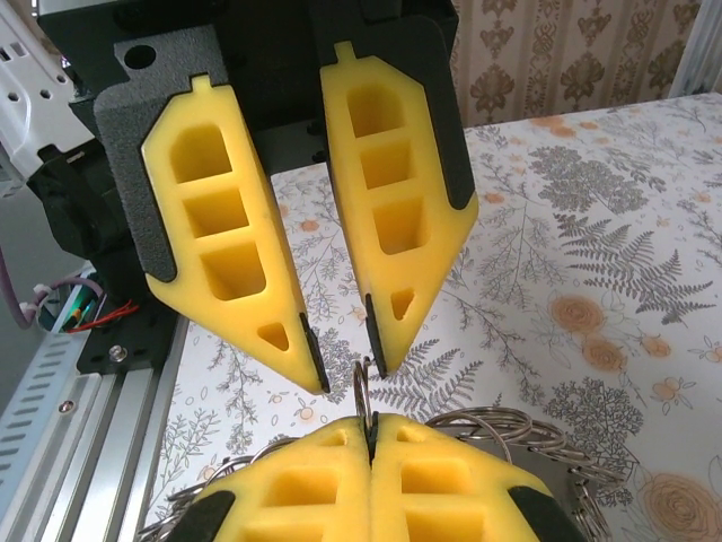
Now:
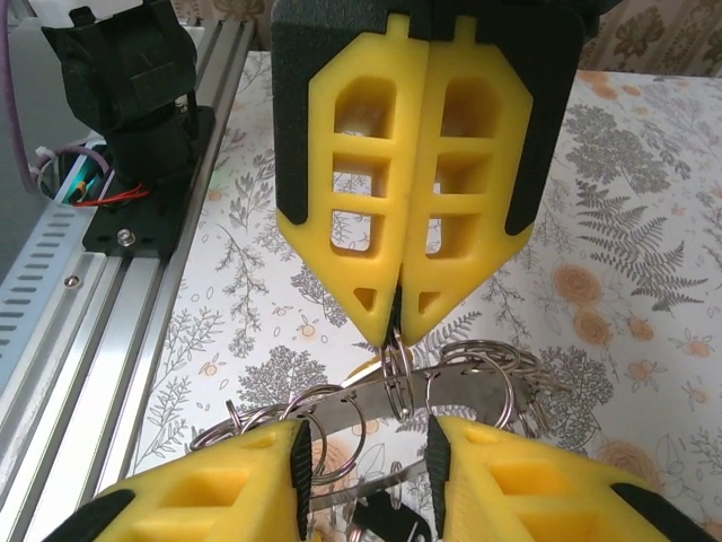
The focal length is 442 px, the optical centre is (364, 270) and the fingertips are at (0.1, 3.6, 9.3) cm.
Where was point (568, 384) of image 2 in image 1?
[591, 419]
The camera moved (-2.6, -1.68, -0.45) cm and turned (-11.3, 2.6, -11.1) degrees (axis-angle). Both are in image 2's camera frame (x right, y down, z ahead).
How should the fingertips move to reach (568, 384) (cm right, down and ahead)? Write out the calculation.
Match in image 1: (591, 419)
Lens distortion: small
With the camera's turn undone = (591, 419) rotated by (11.3, -2.6, 11.1) degrees = (533, 361)
Shift in x = 533 − 568 = -35 px
Pixels from centre = 533 − 364 = 169 px
Depth = (focal length × move right − pixels from centre × move ahead) / shift = (442 × (-2.6) − 169 × (-0.45)) / (-35) = (-1149.2 − (-76.05)) / (-35) = -1073.15 / (-35) = 30.7 cm
Right of the camera = (x − centre x) × depth / focal length = (568 − 364) × 30.7 / 442 = 14.2 cm
Down from the camera = (y − centre y) × depth / focal length = (384 − 270) × 30.7 / 442 = 7.9 cm
From the fingertips = (right, down, depth) − fingertips = (14.2, 7.9, 30.7) − (0.1, 3.6, 9.3) = (14.1, 4.3, 21.4) cm
Between the fingers? no
